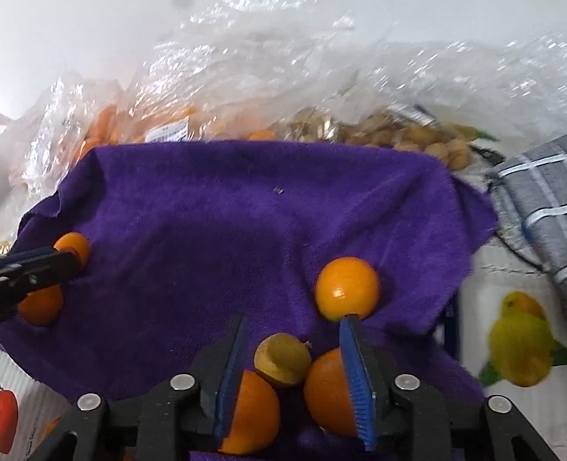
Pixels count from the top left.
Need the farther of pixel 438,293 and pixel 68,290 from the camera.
Pixel 68,290, it's more distant.
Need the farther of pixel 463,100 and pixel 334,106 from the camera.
Pixel 334,106, it's more distant.
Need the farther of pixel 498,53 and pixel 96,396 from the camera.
Pixel 498,53, it's more distant.
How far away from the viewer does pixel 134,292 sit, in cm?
That's 19.4 cm.
